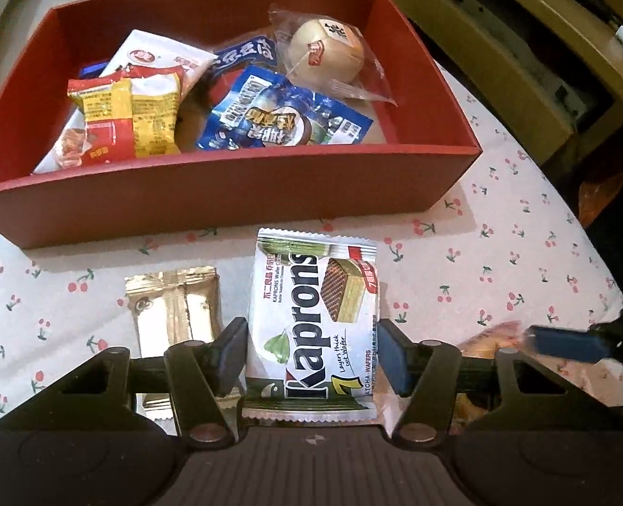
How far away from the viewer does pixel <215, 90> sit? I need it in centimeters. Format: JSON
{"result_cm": 21.9}
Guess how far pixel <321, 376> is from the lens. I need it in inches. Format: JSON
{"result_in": 5.4}
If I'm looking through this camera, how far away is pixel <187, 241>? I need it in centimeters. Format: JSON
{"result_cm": 19.7}
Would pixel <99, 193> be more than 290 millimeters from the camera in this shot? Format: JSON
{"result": false}
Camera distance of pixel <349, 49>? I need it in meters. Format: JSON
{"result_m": 0.225}
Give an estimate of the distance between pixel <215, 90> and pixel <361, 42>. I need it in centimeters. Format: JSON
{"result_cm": 11.9}
